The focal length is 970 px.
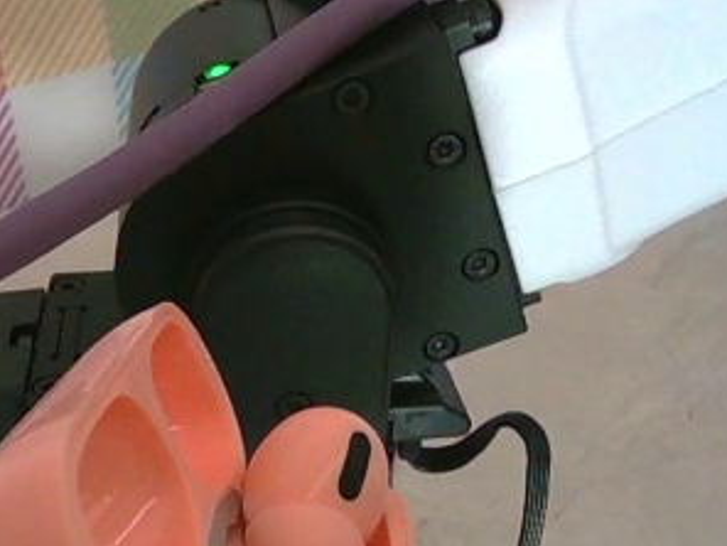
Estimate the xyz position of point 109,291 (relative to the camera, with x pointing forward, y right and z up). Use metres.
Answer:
(0.212, -0.056, -0.004)

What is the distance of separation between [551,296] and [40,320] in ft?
1.548

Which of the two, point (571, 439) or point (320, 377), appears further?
point (571, 439)

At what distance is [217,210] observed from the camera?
15.4 cm

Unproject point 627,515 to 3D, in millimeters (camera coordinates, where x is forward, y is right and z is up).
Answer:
(468, 128, -118)

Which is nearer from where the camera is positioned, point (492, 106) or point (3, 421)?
point (492, 106)

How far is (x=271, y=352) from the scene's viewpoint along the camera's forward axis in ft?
0.493

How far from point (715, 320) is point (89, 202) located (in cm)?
55.5

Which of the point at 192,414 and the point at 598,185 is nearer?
the point at 192,414

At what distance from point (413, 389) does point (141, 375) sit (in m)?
0.121

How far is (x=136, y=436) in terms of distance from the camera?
0.079m

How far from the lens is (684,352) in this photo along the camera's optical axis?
58.9 centimetres

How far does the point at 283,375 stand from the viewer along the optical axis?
6.00 inches

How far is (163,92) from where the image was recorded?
18.2 cm

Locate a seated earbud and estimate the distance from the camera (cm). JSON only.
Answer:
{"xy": [310, 502], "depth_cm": 9.2}

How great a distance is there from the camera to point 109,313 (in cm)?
20.5

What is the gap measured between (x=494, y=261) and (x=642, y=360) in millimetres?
440

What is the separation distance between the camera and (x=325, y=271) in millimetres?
146
